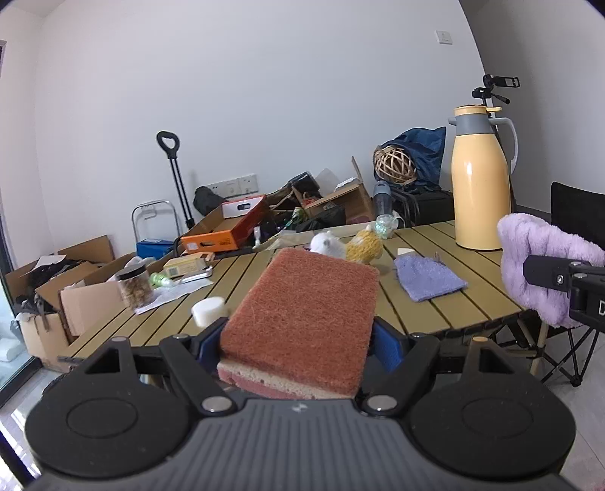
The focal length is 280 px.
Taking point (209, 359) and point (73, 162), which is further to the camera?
point (73, 162)

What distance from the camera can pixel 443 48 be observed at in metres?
1.137

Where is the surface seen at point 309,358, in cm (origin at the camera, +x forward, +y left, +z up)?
(11.9, -0.4, -4.8)

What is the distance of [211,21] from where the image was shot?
1132 mm

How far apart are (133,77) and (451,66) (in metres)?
1.834

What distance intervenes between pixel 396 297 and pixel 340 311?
0.324 metres

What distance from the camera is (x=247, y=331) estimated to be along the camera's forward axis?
0.129 metres

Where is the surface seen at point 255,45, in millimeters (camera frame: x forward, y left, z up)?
(1184, 240, 1080)

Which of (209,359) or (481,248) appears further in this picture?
(481,248)

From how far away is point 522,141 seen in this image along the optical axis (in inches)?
74.72

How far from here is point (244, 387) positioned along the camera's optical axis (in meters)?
0.127

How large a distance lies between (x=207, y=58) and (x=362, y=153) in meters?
0.989

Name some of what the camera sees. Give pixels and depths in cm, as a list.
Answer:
- rust-red sponge (303,317): 13.9 cm

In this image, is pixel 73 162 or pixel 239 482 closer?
pixel 239 482

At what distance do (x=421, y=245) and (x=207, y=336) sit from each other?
626mm

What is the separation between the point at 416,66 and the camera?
3.888 feet

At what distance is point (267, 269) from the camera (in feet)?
0.562

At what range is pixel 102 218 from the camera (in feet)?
4.667
